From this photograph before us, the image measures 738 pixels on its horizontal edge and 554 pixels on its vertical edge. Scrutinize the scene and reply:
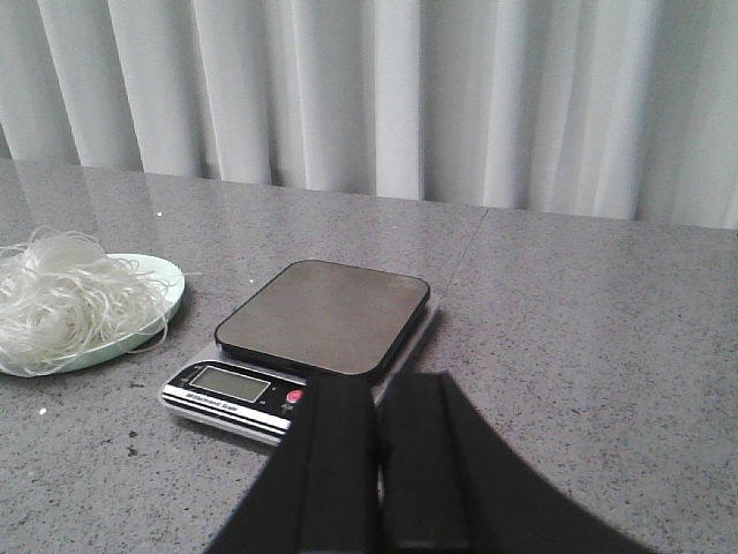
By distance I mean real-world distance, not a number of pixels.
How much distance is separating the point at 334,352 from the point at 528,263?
0.898ft

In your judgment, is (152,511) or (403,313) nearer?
(152,511)

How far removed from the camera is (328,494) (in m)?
0.07

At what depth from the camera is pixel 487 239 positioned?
0.65 m

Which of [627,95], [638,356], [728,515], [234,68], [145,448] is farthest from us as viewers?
[234,68]

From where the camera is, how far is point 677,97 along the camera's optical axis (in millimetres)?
644

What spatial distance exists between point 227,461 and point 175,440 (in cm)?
4.4

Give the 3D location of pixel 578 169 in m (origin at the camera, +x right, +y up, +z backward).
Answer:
(0.267, 0.118, -0.715)

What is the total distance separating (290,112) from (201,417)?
552 millimetres

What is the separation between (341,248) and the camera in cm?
64.1

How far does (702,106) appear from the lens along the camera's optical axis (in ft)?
2.10

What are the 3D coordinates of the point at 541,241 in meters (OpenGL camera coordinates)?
(0.198, 0.025, -0.640)

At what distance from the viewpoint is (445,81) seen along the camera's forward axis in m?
0.73

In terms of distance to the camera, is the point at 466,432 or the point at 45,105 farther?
the point at 45,105

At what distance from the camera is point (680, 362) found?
445 mm

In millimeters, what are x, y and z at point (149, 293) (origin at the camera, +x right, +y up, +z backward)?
(-187, -26, -492)

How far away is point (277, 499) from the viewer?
73 millimetres

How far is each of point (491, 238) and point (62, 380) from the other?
45.0 centimetres

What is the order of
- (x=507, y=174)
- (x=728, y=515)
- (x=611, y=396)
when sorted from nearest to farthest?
1. (x=728, y=515)
2. (x=611, y=396)
3. (x=507, y=174)

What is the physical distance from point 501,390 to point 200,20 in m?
0.64

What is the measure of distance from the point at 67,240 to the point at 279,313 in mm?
198

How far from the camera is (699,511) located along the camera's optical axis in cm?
32.8

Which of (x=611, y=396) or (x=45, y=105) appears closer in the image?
(x=611, y=396)
